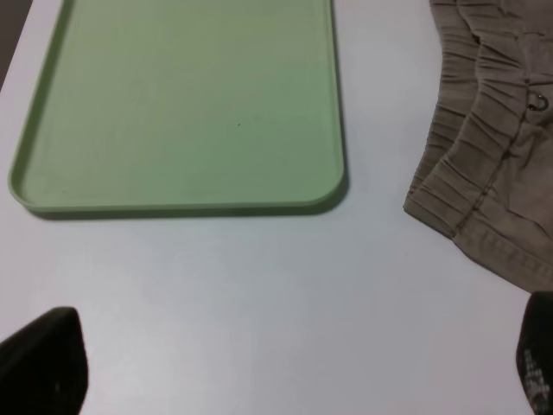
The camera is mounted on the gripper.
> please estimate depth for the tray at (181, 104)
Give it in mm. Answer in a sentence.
It's roughly 463mm from the lens.
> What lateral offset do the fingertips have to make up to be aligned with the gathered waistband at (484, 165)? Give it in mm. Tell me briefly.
About 153mm to the right, I think.
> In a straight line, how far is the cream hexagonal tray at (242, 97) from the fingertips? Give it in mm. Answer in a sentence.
I can't tell, because I don't see any cream hexagonal tray.
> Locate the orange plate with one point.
I don't see an orange plate.
